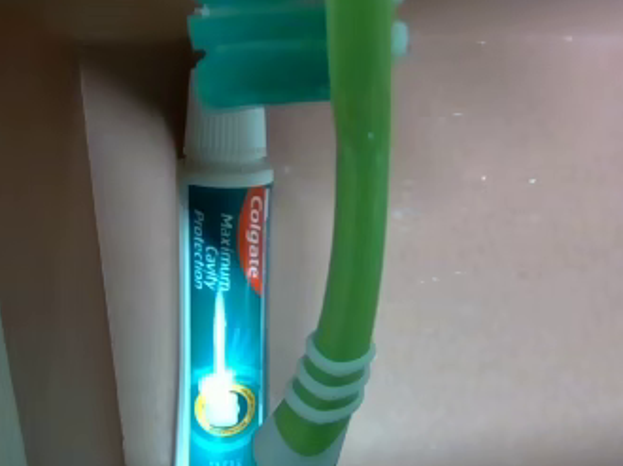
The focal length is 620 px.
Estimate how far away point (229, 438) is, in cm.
14.6
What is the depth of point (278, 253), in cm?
15.4
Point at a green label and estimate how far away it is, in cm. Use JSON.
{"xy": [225, 212], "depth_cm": 12.7}
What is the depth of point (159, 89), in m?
0.14
